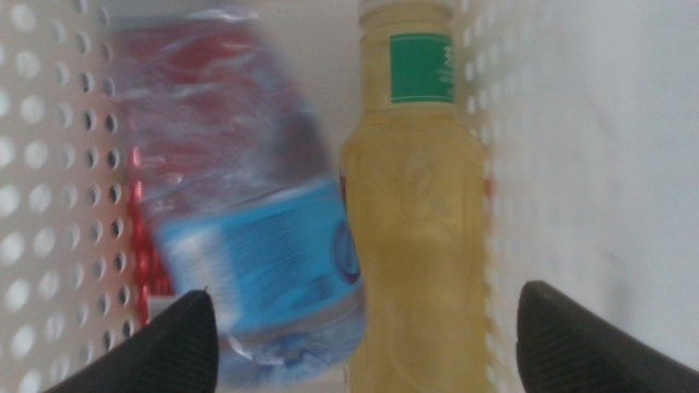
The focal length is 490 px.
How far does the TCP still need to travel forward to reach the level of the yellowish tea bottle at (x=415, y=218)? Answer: 90 millimeters
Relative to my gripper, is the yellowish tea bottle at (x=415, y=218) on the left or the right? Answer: Right
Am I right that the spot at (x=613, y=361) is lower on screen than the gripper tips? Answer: Yes
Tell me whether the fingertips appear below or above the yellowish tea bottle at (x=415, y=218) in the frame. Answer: Below
